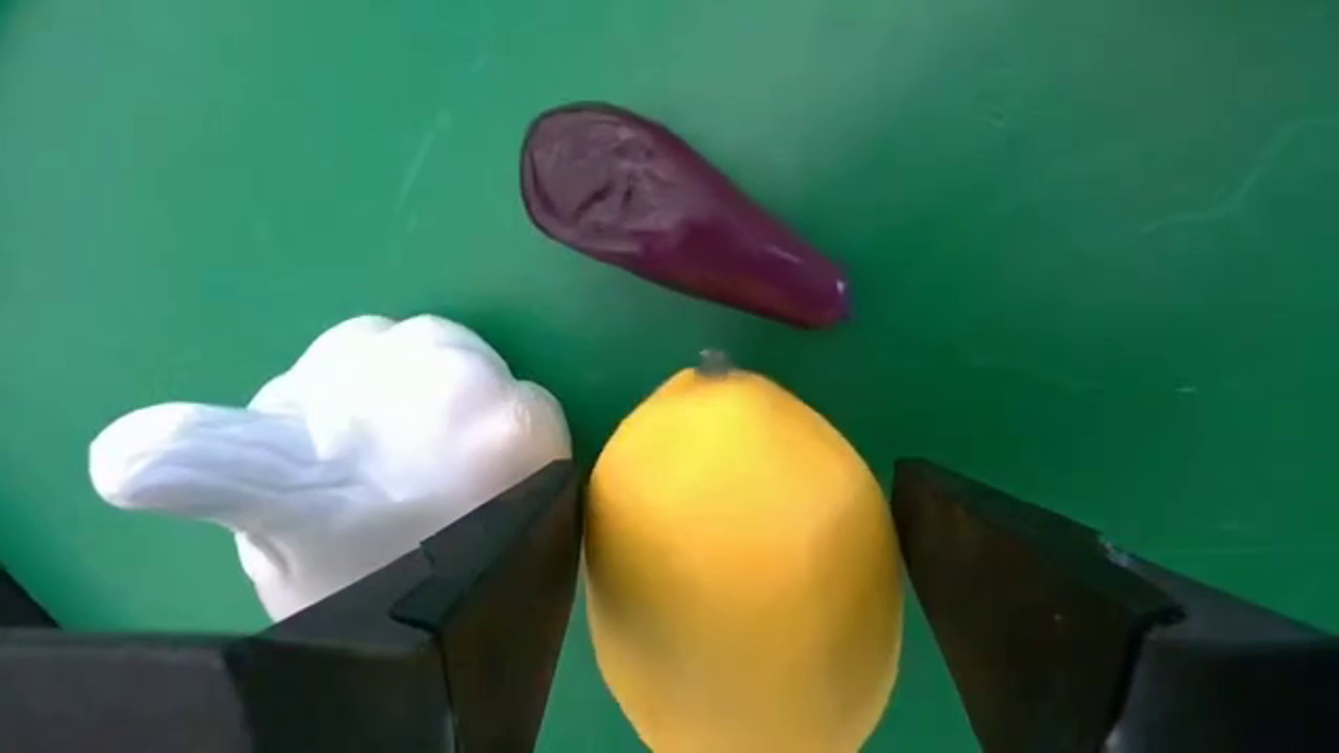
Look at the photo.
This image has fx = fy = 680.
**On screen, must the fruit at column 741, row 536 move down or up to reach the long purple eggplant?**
up

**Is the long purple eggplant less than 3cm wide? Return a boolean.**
true

